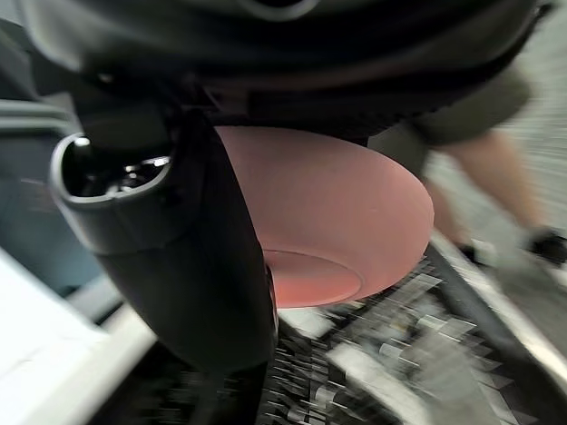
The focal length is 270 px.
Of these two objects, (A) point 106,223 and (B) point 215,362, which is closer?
(A) point 106,223

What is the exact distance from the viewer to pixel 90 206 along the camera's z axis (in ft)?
0.146

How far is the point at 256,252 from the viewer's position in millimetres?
66

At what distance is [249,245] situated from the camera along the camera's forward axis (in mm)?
63

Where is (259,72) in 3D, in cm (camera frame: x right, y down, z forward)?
(-0.4, -2.2, 4.3)

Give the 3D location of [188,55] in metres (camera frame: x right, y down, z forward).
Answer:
(-0.014, -0.023, 0.041)

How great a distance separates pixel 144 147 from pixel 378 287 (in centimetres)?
10.2

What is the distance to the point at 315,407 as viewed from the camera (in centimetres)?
46.8

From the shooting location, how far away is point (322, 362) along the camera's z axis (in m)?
0.551

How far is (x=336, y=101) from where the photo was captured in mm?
52

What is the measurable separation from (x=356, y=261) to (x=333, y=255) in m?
0.010

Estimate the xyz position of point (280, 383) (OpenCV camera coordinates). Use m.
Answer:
(-0.005, 0.294, 0.465)

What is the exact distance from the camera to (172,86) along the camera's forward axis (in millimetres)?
46

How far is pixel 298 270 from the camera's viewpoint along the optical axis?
0.422 feet

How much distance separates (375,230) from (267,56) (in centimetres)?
6.7

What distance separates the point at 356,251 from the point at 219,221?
0.056 metres

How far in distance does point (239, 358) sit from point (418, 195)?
0.078 metres

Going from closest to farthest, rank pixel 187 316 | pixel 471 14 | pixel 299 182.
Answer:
pixel 471 14 < pixel 187 316 < pixel 299 182

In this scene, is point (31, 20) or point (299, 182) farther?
point (299, 182)

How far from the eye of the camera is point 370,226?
0.297 ft

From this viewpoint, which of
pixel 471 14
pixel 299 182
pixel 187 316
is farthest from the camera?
pixel 299 182

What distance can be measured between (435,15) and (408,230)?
0.071 meters

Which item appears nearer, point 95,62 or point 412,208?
point 95,62
